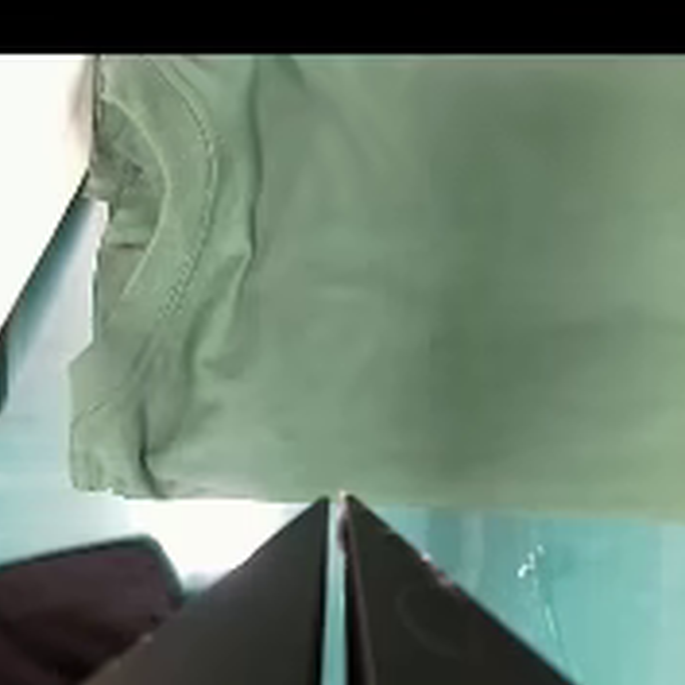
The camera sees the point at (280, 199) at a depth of 367 mm.
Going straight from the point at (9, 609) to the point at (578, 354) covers 280 mm.
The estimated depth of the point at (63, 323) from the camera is 411 mm.
